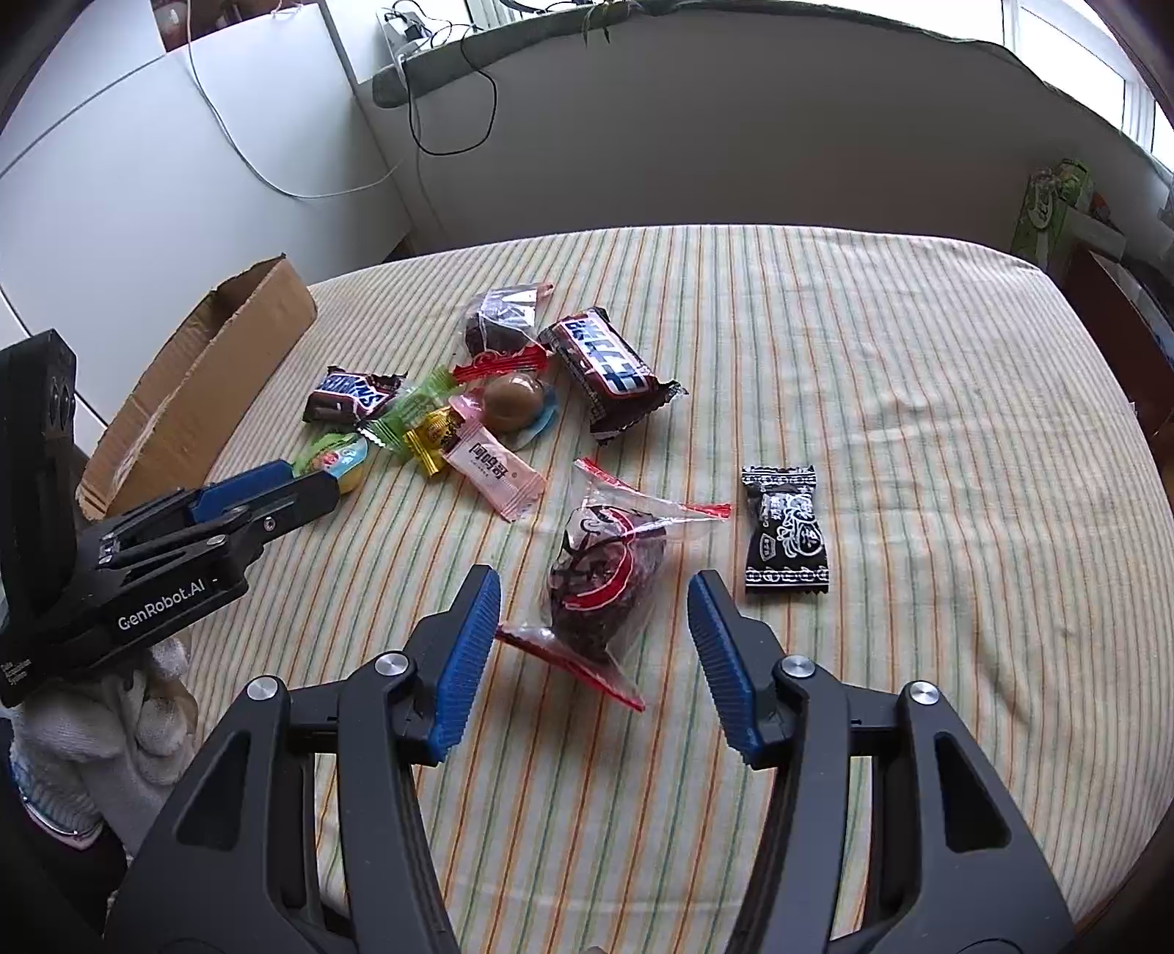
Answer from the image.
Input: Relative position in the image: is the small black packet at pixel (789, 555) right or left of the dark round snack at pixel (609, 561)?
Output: right
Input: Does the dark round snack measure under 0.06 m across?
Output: yep
